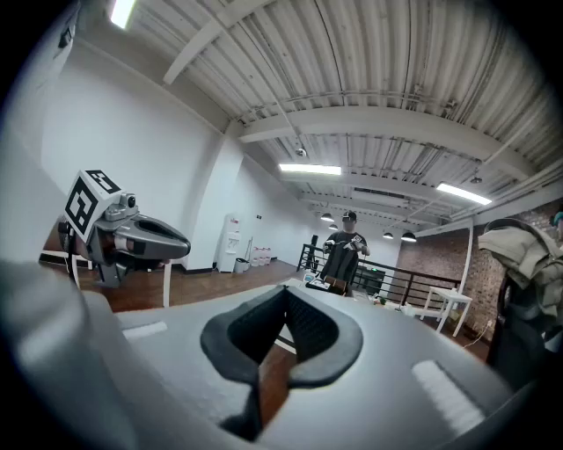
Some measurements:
Prompt: Depth reading at pixel (236, 243), in m? Just the number.
Response: 2.64

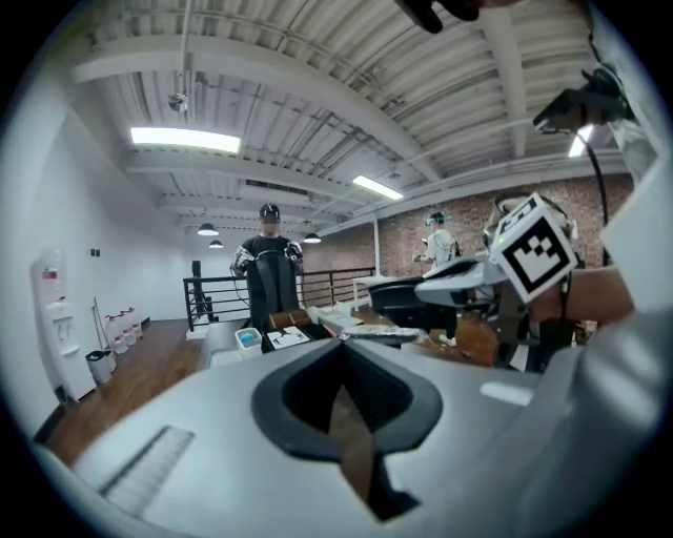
Prompt: Depth reading at pixel (296, 151), in m? Just the number.
Response: 2.15

